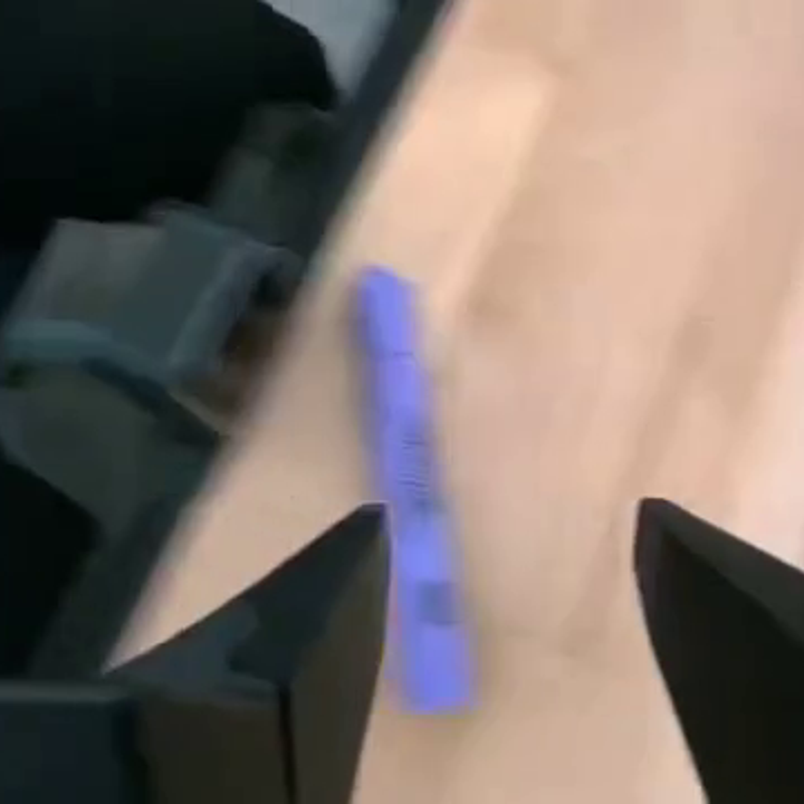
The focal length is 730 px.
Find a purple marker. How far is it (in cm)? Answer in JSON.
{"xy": [405, 503], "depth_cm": 18.2}
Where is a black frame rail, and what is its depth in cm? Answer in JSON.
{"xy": [365, 139], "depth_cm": 22.4}
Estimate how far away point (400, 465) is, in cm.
18.5
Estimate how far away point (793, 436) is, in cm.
20.4
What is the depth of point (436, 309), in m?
0.21
